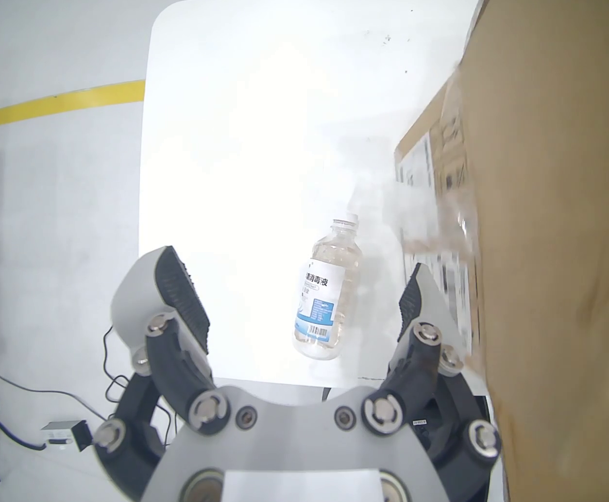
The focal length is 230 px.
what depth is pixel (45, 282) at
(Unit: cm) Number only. 100.9
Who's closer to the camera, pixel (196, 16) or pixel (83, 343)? pixel (196, 16)
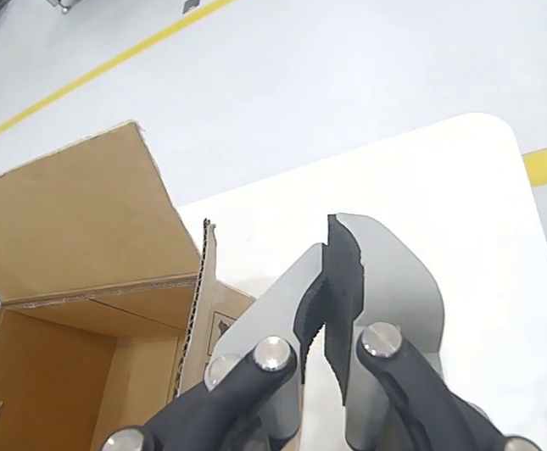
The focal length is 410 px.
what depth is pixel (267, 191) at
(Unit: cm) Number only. 56.3
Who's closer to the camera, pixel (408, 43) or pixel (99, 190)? pixel (99, 190)
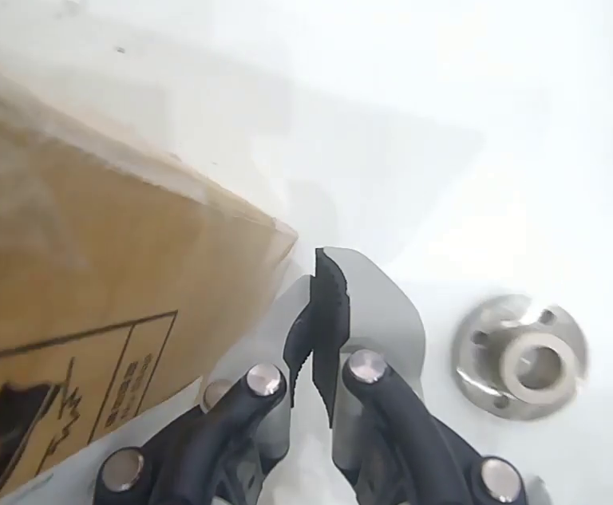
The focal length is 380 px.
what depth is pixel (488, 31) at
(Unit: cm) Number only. 17.4
